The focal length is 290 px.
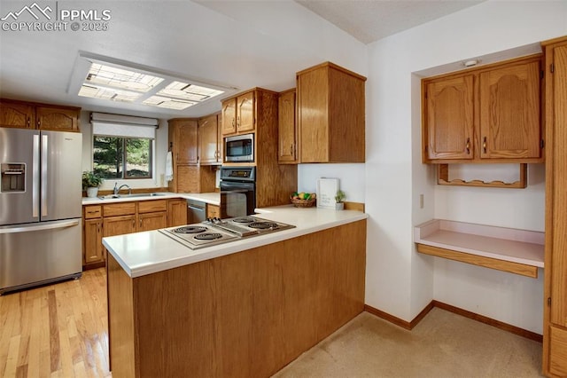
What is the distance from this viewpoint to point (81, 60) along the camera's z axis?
222 cm

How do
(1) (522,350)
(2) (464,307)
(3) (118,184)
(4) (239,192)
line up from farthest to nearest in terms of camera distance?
(3) (118,184), (4) (239,192), (2) (464,307), (1) (522,350)

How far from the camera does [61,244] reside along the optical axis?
3443 millimetres

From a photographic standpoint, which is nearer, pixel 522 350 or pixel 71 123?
pixel 522 350

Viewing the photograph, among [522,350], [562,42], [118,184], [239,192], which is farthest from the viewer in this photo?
[118,184]

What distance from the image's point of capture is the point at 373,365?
2.00m

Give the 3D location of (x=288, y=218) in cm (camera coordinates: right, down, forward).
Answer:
(4, 26, 250)

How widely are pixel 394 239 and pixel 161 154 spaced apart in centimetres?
417

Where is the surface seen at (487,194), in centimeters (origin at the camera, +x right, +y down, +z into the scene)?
(177, 5, 249)

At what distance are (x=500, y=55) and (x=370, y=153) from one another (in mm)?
1140

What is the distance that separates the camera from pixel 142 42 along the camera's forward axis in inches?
76.2

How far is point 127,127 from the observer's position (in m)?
4.66

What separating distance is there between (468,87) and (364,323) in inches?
84.7

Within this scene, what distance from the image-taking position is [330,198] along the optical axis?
307 cm

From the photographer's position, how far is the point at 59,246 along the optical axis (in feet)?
11.3

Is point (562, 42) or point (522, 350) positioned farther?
point (522, 350)

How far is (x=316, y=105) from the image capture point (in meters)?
2.44

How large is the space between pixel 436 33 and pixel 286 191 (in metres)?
2.06

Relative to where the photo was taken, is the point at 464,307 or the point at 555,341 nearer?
the point at 555,341

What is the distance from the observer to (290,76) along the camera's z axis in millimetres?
2693

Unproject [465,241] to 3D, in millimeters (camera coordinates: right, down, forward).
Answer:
(1490, 431, 2350)

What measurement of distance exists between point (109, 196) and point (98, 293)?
1.83 meters

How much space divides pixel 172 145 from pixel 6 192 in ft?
7.51
